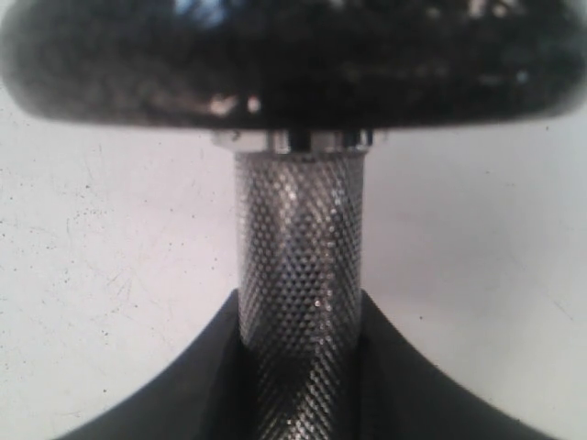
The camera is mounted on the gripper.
In this image, which is closer: the spot at pixel x=28, y=390 or the spot at pixel x=448, y=342? -> spot at pixel x=448, y=342
Compute the depth of the spot at pixel x=486, y=251 in camera coordinates. Give it in cm. Just the number. -> 14.6
How far is the spot at pixel x=575, y=232 from me, looking through this camera? Give it in cm. Just the number. -> 14.0
depth of the spot at pixel x=204, y=185
Give it in cm. Just the number. -> 15.8
Find the distance between the spot at pixel x=90, y=356 and the camera. Give it in cm. Just the number. -> 16.5
What's the camera's distance to the spot at pixel x=400, y=177? Give it in cm. Just the number. -> 15.2
Let me check the distance from the spot at pixel x=575, y=232 to the spot at pixel x=486, y=251. Give it in cm. Just the number. -> 2.6
Calculate the distance from the spot at pixel x=448, y=342 to the spot at pixel x=204, y=185. Give it in cm. Just the number. -> 9.7
